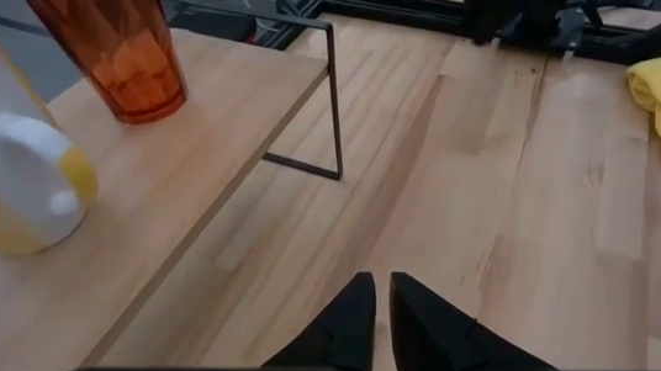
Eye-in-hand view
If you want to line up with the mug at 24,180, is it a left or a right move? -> Left
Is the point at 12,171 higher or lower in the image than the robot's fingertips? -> Higher
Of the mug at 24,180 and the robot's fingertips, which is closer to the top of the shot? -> The mug at 24,180
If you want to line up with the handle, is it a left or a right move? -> Left
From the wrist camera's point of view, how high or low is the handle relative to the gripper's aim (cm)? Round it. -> Up: 4 cm
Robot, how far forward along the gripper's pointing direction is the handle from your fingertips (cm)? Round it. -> Around 8 cm
